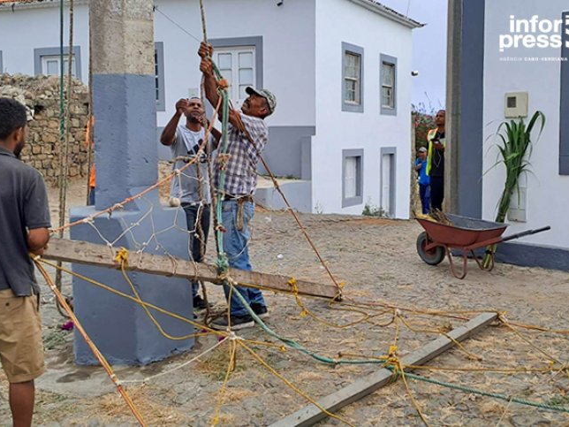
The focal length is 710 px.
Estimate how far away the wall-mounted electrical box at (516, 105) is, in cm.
809.4
